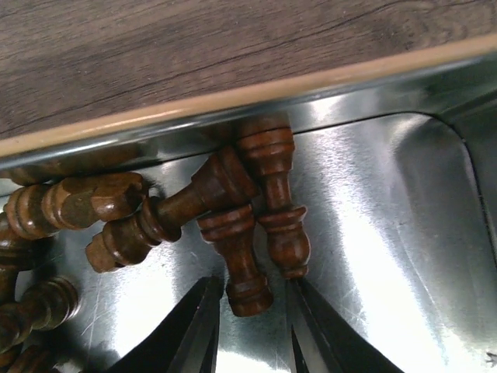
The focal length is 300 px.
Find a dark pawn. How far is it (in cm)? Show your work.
Location: (228, 229)
Endpoints: (223, 211), (249, 316)
Span in the image = √((249 − 223)² + (316 − 211)²) = 108 px
True span ≈ 3.3 cm
Depth = focal length × true span / span in the image = 300 × 3.3 / 108 = 9.2 cm
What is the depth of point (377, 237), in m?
0.096
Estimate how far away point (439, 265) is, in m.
0.095
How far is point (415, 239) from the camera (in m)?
0.095
